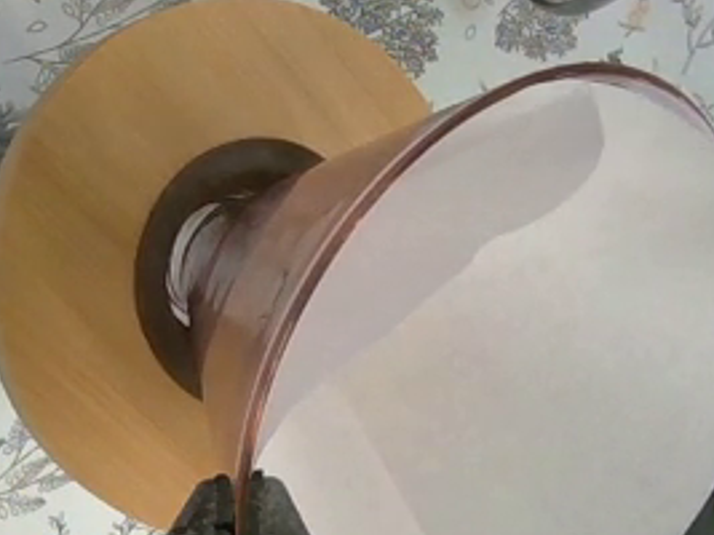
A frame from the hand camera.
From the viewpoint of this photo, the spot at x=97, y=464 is 0.212 m away.
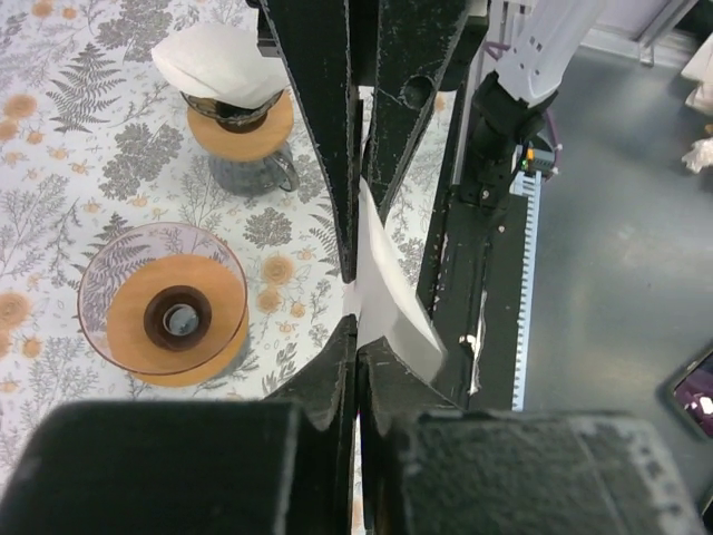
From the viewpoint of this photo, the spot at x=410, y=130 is 0.124 m away.
